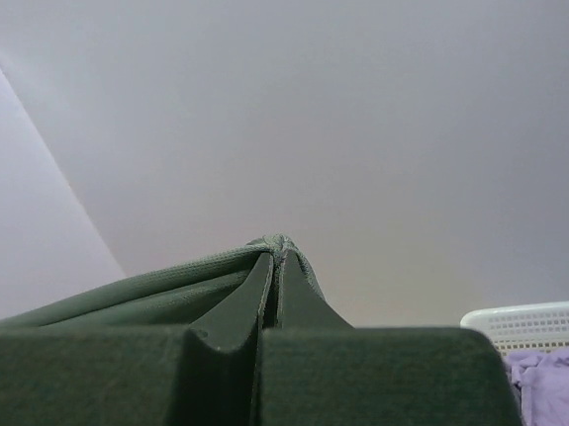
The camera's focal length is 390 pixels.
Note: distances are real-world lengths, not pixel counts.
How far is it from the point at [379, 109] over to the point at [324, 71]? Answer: approx. 11.8 cm
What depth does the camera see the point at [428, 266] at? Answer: approx. 78.3 cm
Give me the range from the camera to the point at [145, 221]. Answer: approx. 98.6 cm
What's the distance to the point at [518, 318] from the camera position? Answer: approx. 69.8 cm
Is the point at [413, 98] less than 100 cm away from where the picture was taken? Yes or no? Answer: yes
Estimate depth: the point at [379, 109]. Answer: approx. 67.7 cm
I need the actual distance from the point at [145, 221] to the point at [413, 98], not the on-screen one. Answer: approx. 69.4 cm
